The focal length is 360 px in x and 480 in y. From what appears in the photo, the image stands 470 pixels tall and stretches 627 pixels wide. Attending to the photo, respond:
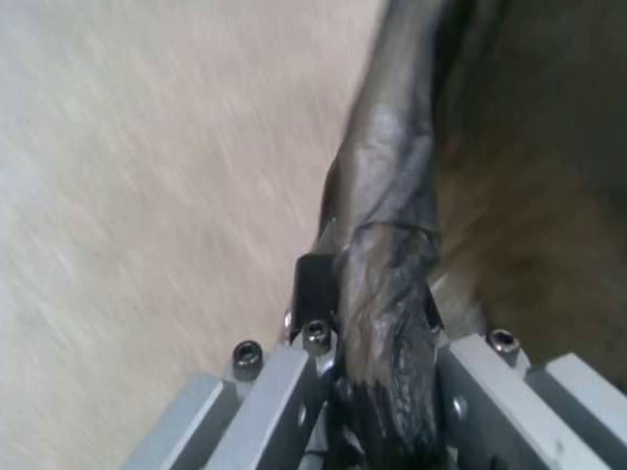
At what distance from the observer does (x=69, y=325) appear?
0.29 metres

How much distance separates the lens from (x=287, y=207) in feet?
1.19

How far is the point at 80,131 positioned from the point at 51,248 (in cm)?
8.9

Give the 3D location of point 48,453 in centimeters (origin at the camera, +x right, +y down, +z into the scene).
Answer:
(-19.1, 11.8, 26.1)

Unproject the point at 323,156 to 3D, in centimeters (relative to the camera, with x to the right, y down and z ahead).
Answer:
(1.1, -6.5, 39.6)

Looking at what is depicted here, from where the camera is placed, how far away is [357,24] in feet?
1.54

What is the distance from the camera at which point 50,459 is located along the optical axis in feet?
0.85

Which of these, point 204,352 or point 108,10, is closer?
point 204,352

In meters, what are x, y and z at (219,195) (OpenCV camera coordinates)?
(-0.092, -0.028, 0.350)

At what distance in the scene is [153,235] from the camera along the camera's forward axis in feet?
1.07

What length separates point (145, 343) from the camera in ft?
0.97

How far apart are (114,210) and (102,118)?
0.07m

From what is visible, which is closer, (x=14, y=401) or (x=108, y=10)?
(x=14, y=401)

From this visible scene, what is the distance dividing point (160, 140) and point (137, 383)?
173 millimetres

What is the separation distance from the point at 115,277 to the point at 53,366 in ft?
0.21

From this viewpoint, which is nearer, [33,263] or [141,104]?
[33,263]

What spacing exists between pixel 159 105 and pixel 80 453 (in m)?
0.24

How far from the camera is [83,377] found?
280 mm

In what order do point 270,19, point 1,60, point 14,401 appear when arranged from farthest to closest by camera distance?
point 270,19 > point 1,60 > point 14,401

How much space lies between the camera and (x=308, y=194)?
1.227ft

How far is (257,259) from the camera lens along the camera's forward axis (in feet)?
1.10

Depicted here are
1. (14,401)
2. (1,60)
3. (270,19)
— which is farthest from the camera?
(270,19)

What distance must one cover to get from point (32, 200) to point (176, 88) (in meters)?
0.15
